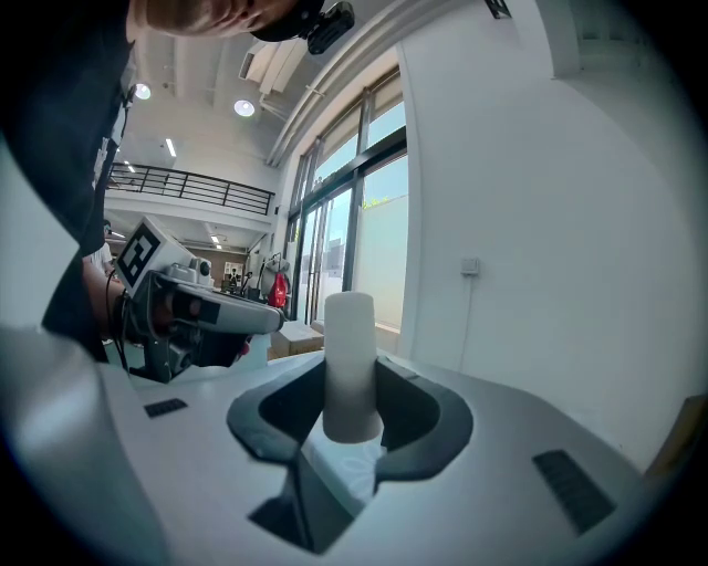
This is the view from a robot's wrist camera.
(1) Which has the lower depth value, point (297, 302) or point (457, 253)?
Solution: point (457, 253)
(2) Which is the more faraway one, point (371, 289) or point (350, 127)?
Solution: point (350, 127)
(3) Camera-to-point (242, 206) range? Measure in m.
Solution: 3.91
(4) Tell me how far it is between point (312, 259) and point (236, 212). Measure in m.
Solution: 3.10
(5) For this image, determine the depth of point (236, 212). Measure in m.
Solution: 3.81
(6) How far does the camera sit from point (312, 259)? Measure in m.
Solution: 2.69
